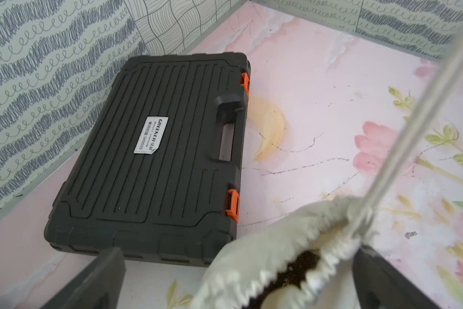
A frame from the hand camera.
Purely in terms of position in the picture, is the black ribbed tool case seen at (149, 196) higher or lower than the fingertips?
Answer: The black ribbed tool case seen at (149, 196) is higher in the picture.
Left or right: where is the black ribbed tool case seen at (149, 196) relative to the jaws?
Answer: Left, that's it.
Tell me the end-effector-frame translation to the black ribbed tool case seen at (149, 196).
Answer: It's 12.7 cm left, 16.9 cm down and 21.4 cm forward.
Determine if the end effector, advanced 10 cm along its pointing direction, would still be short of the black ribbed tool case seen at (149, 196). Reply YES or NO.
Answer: YES
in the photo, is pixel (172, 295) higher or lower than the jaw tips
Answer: In the photo, pixel (172, 295) appears lower than the jaw tips.
